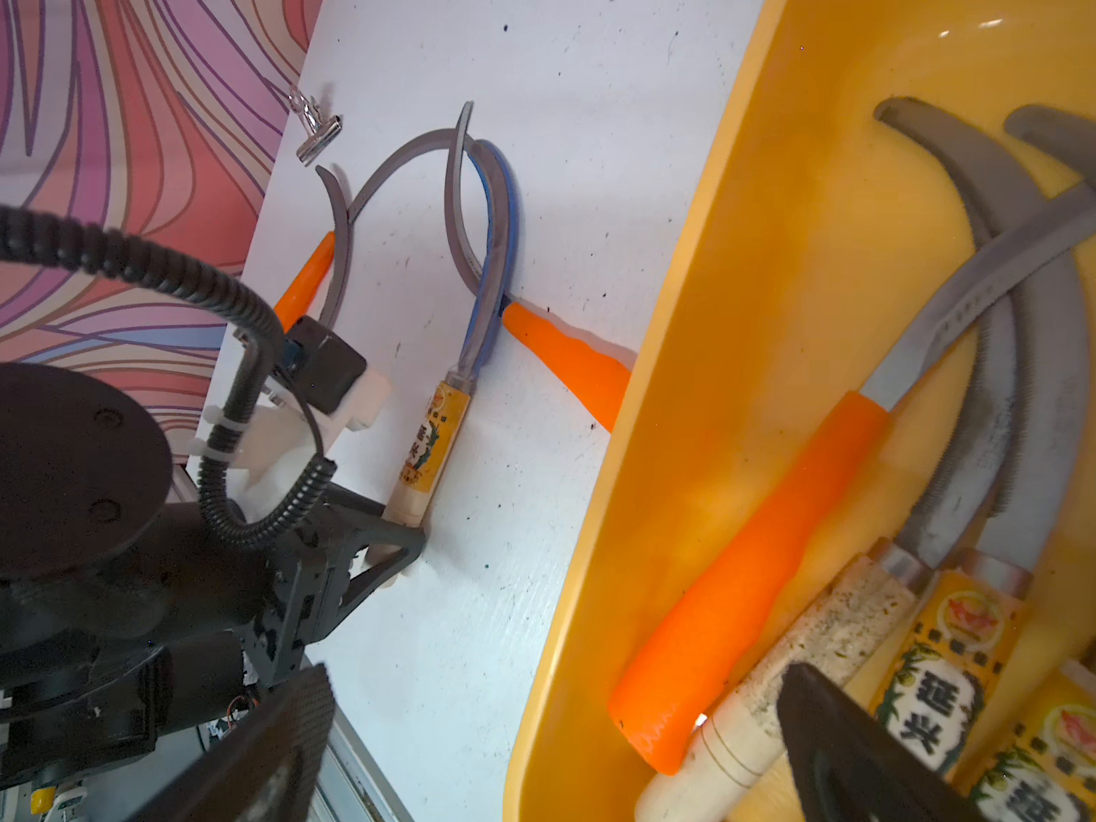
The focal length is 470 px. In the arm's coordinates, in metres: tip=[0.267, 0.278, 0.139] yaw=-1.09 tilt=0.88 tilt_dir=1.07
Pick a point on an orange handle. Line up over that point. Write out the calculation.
Orange handle: pixel (747, 586)
Spot straight below the gripper: (709, 626)
Gap right in the image ≈ 0.014 m
Gap up in the image ≈ 0.013 m
Image right, in the arm's axes = (cos(yaw), sin(yaw)) = (cos(-1.09), sin(-1.09)) = (0.462, -0.887)
Image up, in the arm's axes = (-sin(yaw), cos(yaw)) = (0.887, 0.462)
Move = gap right × image right + gap up × image up = 0.014 × (0.462, -0.887) + 0.013 × (0.887, 0.462) = (0.018, -0.006) m
New position = tip + move = (0.267, 0.278) + (0.018, -0.006) = (0.285, 0.272) m
Distance to move = √(0.018² + (-0.006)²) = 0.019 m
Lined up before the move (within 0.02 m)? 0.019 < 0.02, so yes
